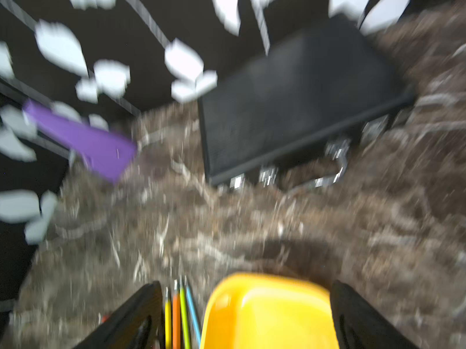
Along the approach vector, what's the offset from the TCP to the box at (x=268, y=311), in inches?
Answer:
3.8
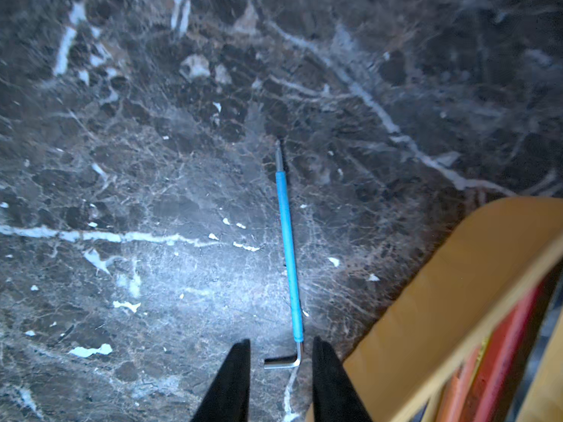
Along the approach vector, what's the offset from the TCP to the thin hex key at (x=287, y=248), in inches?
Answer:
2.9
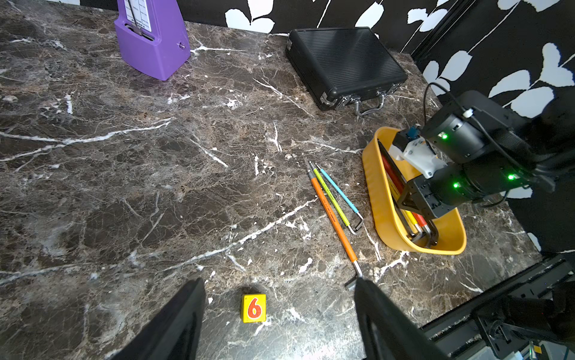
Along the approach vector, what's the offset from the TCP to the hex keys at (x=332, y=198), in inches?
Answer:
10.5
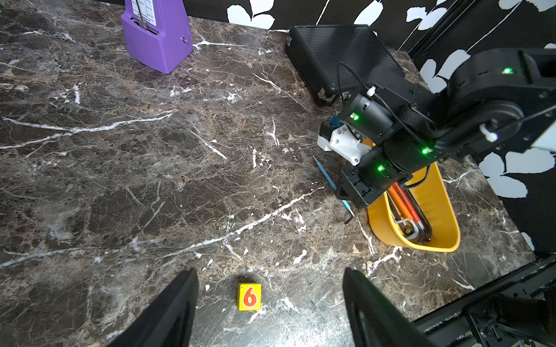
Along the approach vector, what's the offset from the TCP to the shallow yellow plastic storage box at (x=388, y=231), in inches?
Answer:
7.7
